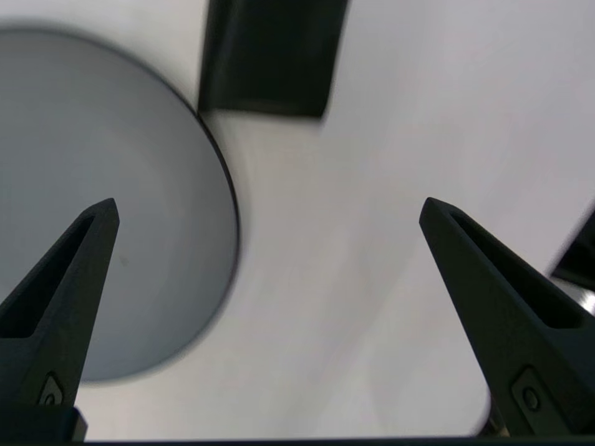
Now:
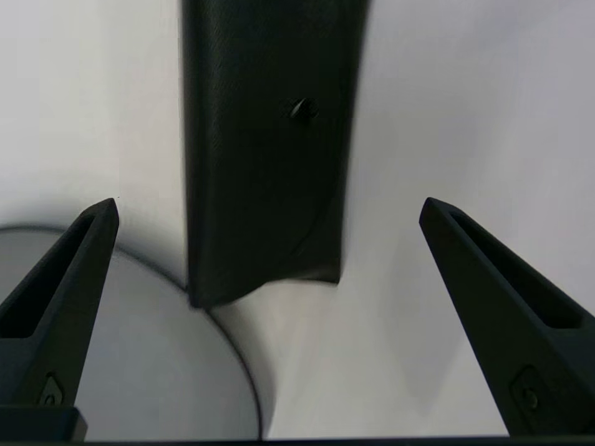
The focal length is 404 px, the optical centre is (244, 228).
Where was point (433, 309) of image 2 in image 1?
[391, 152]
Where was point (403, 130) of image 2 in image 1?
out of view
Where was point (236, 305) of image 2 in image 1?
[222, 141]
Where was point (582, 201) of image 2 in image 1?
[511, 60]
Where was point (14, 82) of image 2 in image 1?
out of view
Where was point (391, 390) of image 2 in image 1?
[348, 232]
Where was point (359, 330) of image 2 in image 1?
[329, 170]
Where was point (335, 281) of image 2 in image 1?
[315, 118]
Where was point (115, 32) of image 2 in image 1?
out of view
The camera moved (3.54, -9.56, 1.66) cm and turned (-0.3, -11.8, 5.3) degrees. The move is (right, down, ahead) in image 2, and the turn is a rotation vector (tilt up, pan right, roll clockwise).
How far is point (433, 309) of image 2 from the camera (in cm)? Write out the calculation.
Same point in image 1: (391, 152)
Lens distortion: small
Without the rotation = (391, 152) rotated by (0.3, 11.8, -5.3) degrees = (486, 123)
Shift in y = 123 − 309 = -186 px
Pixels from centre = 123 − 228 = -105 px
Depth = (focal length × move down − pixels from centre × move ahead) ÷ shift = (404 × (-9.56) − (-105) × 1.66) ÷ (-186) = (-3862.24 − (-174.3)) ÷ (-186) = -3687.94 ÷ (-186) = 19.8 cm
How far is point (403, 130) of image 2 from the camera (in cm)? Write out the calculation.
Same point in image 1: out of view, so can't triangulate
Estimated depth ≈ 17.0 cm
